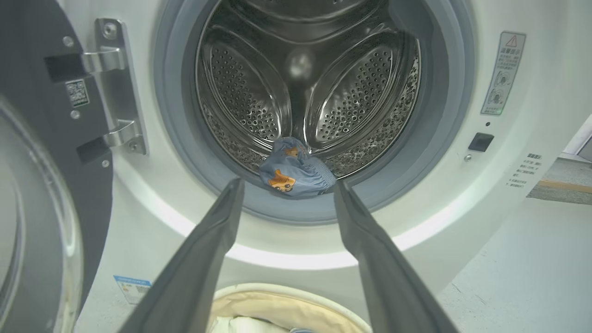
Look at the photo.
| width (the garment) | 11.4 cm |
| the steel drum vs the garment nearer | the garment |
